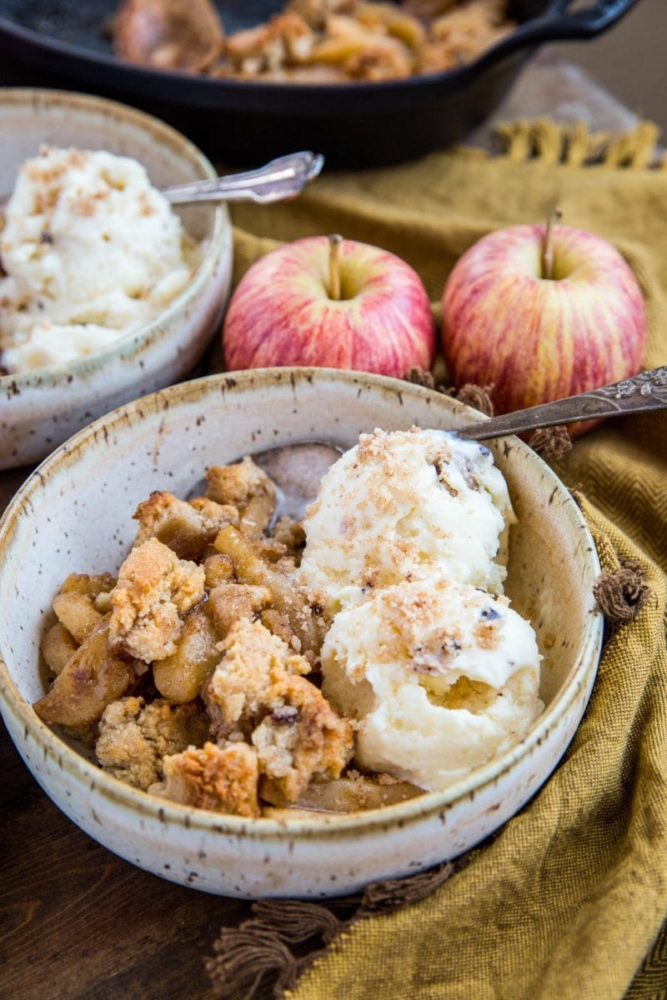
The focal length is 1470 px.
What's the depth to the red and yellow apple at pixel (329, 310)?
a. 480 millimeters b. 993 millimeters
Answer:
a. 480 millimeters
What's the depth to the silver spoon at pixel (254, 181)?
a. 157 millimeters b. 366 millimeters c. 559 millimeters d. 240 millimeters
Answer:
c. 559 millimeters
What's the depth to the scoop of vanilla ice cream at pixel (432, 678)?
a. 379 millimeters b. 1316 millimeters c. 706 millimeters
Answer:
a. 379 millimeters
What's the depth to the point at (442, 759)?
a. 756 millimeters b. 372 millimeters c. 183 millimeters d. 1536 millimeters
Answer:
b. 372 millimeters
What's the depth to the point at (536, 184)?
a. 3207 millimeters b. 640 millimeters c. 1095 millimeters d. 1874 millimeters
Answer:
b. 640 millimeters
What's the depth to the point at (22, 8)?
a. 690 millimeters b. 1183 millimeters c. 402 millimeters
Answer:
a. 690 millimeters
